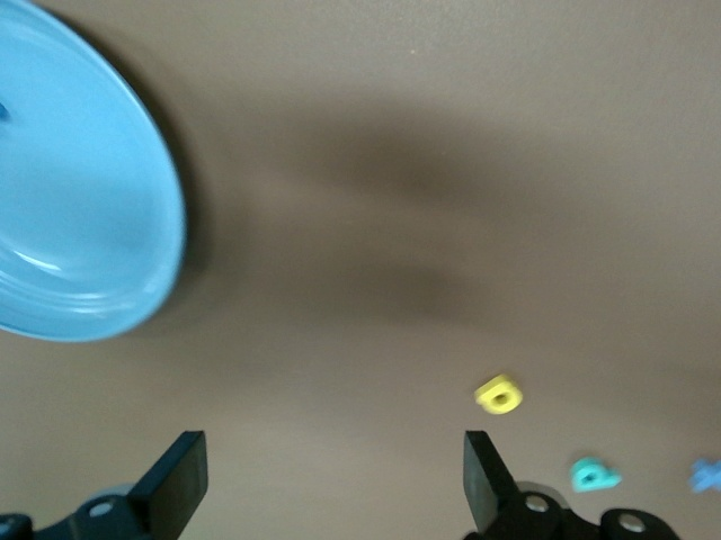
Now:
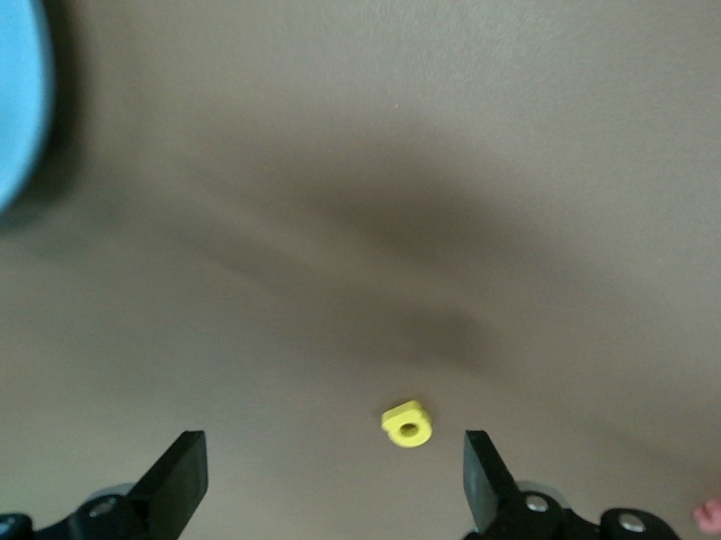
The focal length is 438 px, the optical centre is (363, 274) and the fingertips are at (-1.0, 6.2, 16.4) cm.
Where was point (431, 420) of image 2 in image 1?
[520, 387]
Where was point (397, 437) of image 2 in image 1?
[490, 407]
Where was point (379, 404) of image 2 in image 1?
[470, 383]
